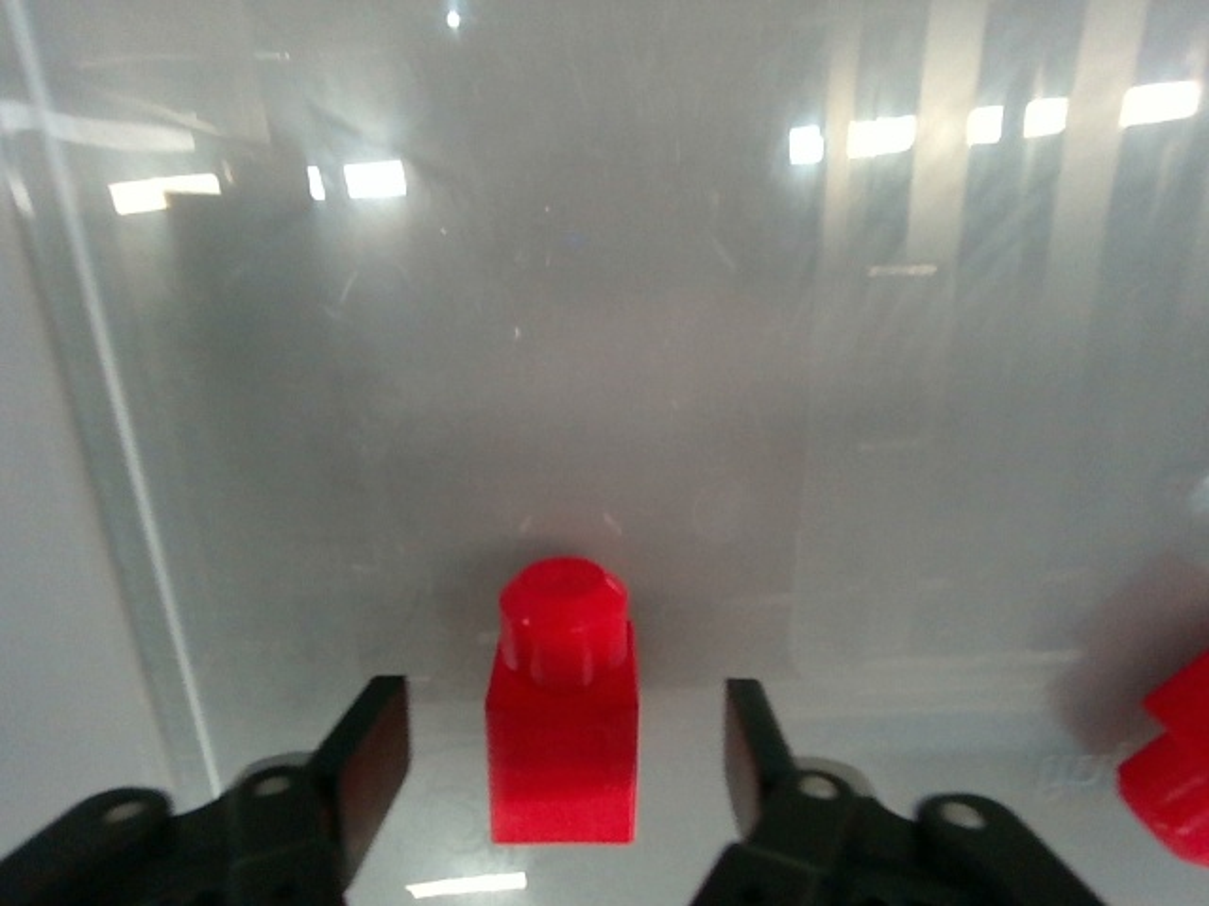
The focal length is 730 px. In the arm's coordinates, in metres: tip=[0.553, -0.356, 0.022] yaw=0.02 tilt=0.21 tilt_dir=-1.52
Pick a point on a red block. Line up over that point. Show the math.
Red block: at (563, 678)
Where the gripper would land: (564, 737)
Offset right in the image ≈ 0.001 m
Offset up in the image ≈ 0.023 m
Image right, in the arm's axes = (cos(yaw), sin(yaw)) = (cos(0.02), sin(0.02)) = (1.000, 0.020)
Image up, in the arm's axes = (-sin(yaw), cos(yaw)) = (-0.020, 1.000)
Move = offset right × image right + offset up × image up = 0.001 × (1.000, 0.020) + 0.023 × (-0.020, 1.000) = (0.001, 0.023) m
Goal = tip + move = (0.553, -0.356) + (0.001, 0.023) = (0.554, -0.333) m
Distance to move = √(0.001² + 0.023²) = 0.023 m
Already lined up (within 0.02 m)? 0.023 ≥ 0.02, so no
